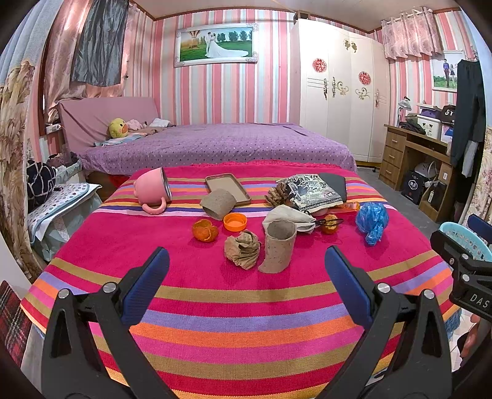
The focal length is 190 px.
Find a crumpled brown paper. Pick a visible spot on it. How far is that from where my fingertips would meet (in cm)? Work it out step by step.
Where the fingertips would meet: at (245, 244), depth ≈ 13.1 cm
Crumpled brown paper: at (242, 249), depth ≈ 22.9 cm
Forward = object depth − fingertip depth = 22.9 − 13.1 = 9.8 cm
Right of the fingertips ≈ -0.3 cm
Down from the fingertips ≈ 3.2 cm
Total distance = √(forward² + right² + down²) = √(9.8² + (-0.3)² + 3.2²) = 10.3 cm
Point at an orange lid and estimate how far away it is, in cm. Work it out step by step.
Pixel: (235, 221)
Edge pixels: (223, 222), (247, 222)
Size in the image = 247 − 223 = 24 px
Physical size ≈ 4.2 cm
Distance from the camera = focal length × physical size / size in the image = 190 × 4.2 / 24 = 33.2 cm
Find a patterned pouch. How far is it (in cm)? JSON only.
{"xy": [311, 191], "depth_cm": 35.1}
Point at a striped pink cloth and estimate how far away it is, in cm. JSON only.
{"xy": [215, 294], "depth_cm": 19.6}
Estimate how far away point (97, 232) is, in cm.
27.8
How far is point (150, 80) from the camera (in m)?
2.51
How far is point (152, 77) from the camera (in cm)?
248.7
